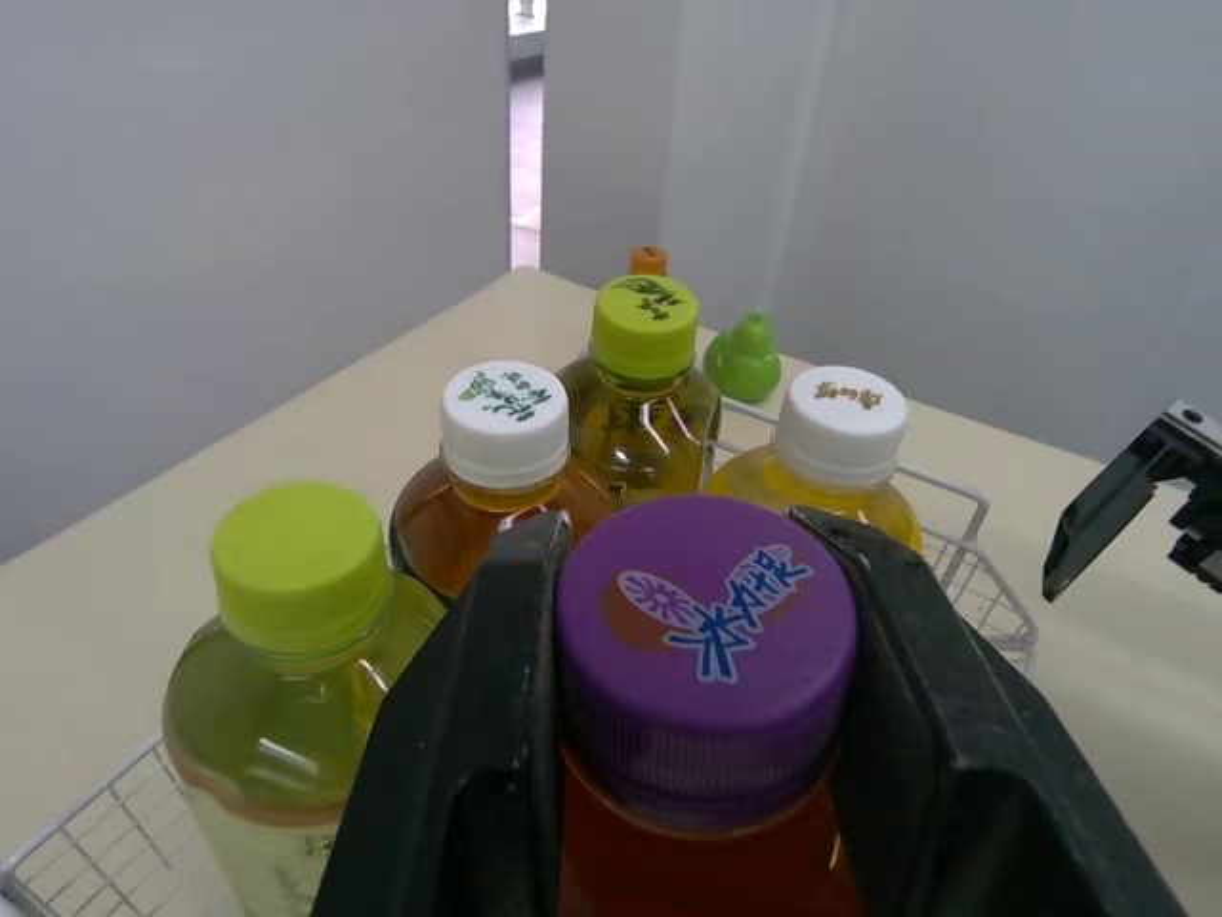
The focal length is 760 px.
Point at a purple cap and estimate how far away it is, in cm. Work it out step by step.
Position in the image: (707, 616)
Edge pixels: (706, 497), (706, 828)
Span in pixels = 828 - 497 = 331 px
Actual span: about 3.4 cm
Distance = focal length * actual span / span in pixels = 760 * 3.4 / 331 = 7.8 cm
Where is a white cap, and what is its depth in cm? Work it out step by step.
Position in the image: (503, 409)
Edge pixels: (442, 425), (568, 425)
Span in pixels = 568 - 442 = 126 px
Actual span: about 2.9 cm
Distance = focal length * actual span / span in pixels = 760 * 2.9 / 126 = 17.5 cm
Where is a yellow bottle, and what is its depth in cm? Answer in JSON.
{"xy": [829, 457], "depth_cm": 18.4}
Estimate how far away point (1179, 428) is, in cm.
25.2
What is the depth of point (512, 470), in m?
0.176
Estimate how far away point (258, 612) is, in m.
0.132
